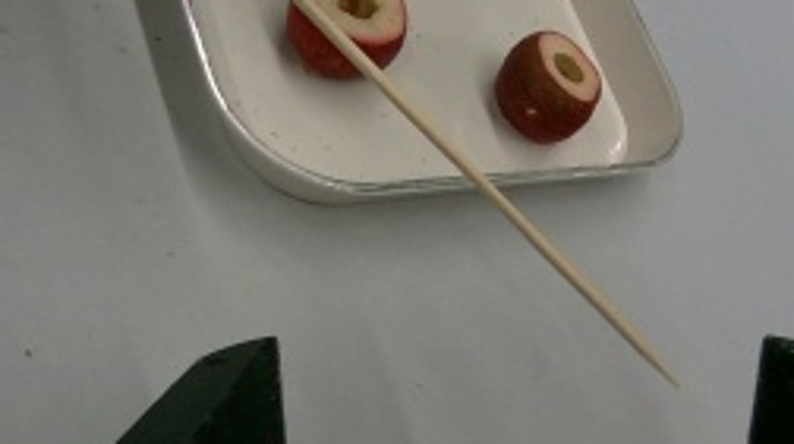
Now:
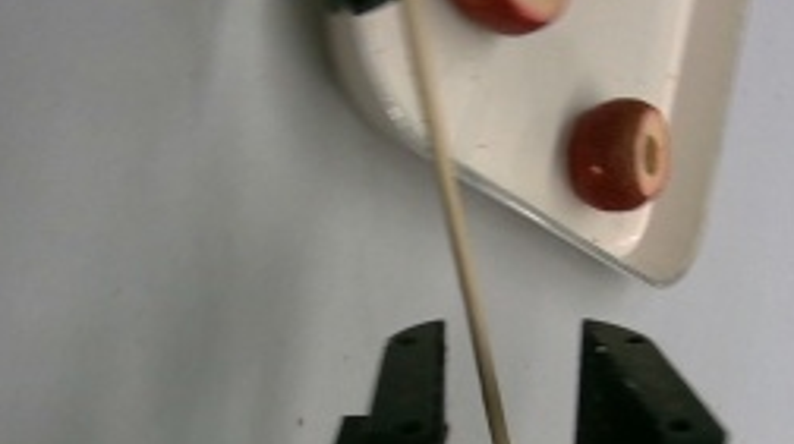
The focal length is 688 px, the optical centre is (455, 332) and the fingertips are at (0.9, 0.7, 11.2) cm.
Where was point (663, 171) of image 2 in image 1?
[589, 72]
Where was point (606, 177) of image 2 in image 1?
[543, 111]
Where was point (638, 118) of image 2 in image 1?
[536, 48]
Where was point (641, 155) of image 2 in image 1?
[558, 74]
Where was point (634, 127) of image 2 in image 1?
[538, 57]
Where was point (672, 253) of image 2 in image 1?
[662, 125]
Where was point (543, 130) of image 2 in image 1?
[473, 111]
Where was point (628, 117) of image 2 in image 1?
[528, 53]
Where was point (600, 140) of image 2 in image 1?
[518, 86]
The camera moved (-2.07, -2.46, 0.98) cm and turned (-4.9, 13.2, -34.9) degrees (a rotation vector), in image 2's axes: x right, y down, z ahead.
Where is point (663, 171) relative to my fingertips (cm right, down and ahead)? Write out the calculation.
Same point in image 1: (589, 72)
Lens distortion: small
With the camera's turn undone = (589, 72) rotated by (4.9, -13.2, 34.9) degrees = (580, 96)
Parallax in x = 580 - 663 = -83 px
Pixels from centre = 580 - 455 = 125 px
Depth = (focal length × move right - pixels from centre × move ahead) / parallax = (688 × (-2.07) - 125 × 0.98) / (-83) = (-1424.16 - 122.5) / (-83) = -1546.66 / (-83) = 18.6 cm
Right of the camera = (x - centre x) × depth / focal length = (663 - 455) × 18.6 / 688 = 5.6 cm
Down from the camera = (y - centre y) × depth / focal length = (171 - 332) × 18.6 / 688 = -4.4 cm
Offset = (right, down, depth) - fingertips = (5.6, -4.4, 18.6) - (0.9, 0.7, 11.2) = (4.7, -5.1, 7.4) cm
Is that point where the fingertips would close? no
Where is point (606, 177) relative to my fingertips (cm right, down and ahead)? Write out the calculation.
Same point in image 1: (543, 111)
Lens distortion: small
With the camera's turn undone = (543, 111) rotated by (4.9, -13.2, 34.9) degrees = (522, 99)
Parallax in x = 522 - 606 = -84 px
Pixels from centre = 522 - 455 = 67 px
Depth = (focal length × move right - pixels from centre × move ahead) / parallax = (688 × (-2.07) - 67 × 0.98) / (-84) = (-1424.16 - 65.66) / (-84) = -1489.82 / (-84) = 17.7 cm
Right of the camera = (x - centre x) × depth / focal length = (606 - 455) × 17.7 / 688 = 3.9 cm
Down from the camera = (y - centre y) × depth / focal length = (177 - 332) × 17.7 / 688 = -4.0 cm
Offset = (right, down, depth) - fingertips = (3.9, -4.0, 17.7) - (0.9, 0.7, 11.2) = (3.0, -4.7, 6.5) cm
Is that point where the fingertips would close? no
